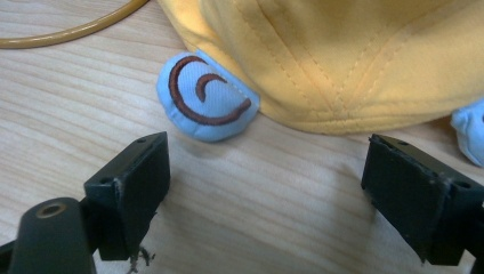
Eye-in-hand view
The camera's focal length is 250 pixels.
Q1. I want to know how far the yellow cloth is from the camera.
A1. 0.088 m

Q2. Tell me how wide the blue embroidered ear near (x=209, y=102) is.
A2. 0.043 m

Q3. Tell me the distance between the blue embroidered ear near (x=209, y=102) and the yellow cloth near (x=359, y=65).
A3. 0.058 m

